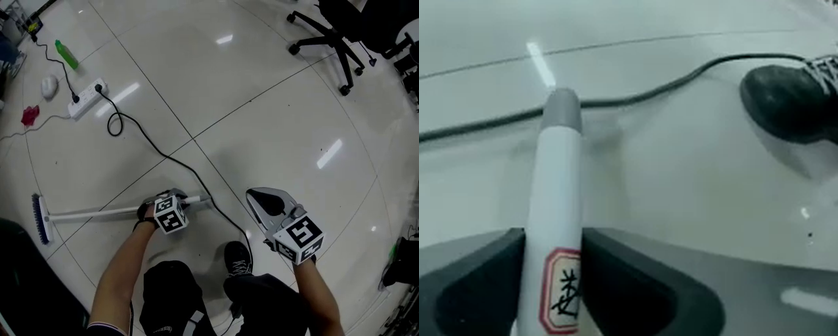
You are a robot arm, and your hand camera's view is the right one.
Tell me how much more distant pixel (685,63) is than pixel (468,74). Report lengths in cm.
10.0 cm

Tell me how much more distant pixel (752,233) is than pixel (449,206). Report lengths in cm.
7.3 cm

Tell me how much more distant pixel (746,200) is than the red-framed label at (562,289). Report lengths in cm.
9.9 cm

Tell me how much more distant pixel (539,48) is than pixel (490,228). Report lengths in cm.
7.1 cm

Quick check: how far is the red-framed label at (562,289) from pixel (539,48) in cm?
18.8 cm

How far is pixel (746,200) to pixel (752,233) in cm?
2.5 cm

